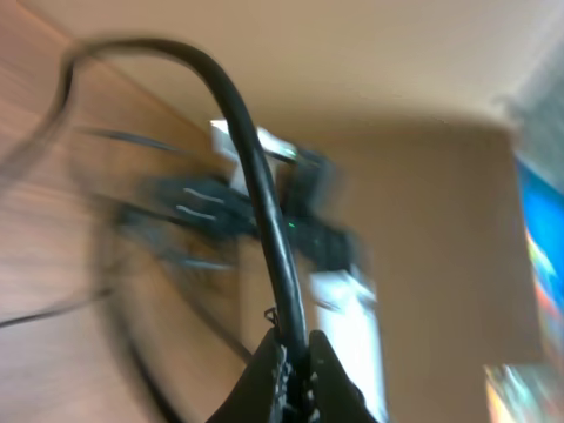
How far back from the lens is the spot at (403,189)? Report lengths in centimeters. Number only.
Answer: 104.9
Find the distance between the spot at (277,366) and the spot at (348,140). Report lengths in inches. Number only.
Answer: 41.7
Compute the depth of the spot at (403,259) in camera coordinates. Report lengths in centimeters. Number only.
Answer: 102.0
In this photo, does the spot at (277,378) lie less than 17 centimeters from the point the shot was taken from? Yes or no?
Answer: Yes
